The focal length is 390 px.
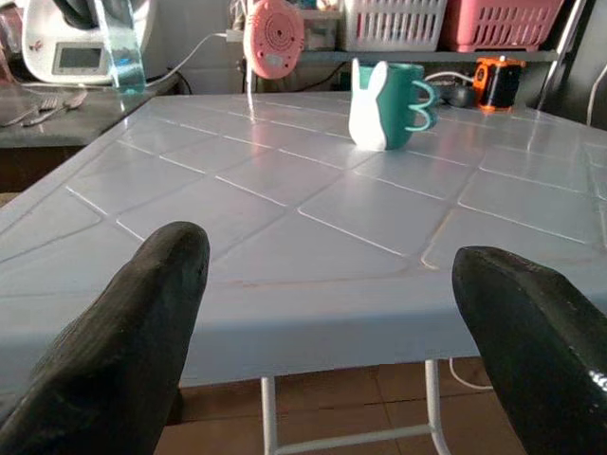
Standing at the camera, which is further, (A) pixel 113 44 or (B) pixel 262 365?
(A) pixel 113 44

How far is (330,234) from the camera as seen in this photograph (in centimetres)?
27.4

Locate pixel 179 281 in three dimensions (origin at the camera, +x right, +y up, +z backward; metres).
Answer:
(-0.026, -0.012, -0.080)

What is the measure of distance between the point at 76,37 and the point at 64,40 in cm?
2.8

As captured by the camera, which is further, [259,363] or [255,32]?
[255,32]

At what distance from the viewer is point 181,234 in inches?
3.51

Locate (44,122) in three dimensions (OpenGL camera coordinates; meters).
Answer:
(-0.422, 0.164, -0.615)

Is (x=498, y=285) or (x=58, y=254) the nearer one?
(x=498, y=285)

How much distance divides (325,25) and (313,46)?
5.1cm

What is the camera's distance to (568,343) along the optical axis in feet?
0.20

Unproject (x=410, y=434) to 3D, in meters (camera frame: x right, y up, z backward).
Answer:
(0.208, -0.422, -0.762)

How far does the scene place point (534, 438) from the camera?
69 millimetres

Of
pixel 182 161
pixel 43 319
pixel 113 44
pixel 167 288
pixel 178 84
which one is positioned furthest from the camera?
pixel 178 84

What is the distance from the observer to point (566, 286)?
0.07m

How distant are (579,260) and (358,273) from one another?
5.88 inches

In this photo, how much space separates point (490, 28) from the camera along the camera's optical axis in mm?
854

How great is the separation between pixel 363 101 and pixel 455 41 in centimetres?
60.3

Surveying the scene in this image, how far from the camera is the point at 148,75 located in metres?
0.90

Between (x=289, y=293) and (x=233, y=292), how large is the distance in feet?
0.10

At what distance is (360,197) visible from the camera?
335 mm

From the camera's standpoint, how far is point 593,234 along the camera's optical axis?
282 mm

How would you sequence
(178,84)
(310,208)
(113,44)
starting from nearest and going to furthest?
1. (310,208)
2. (113,44)
3. (178,84)

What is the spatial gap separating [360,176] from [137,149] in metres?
0.28
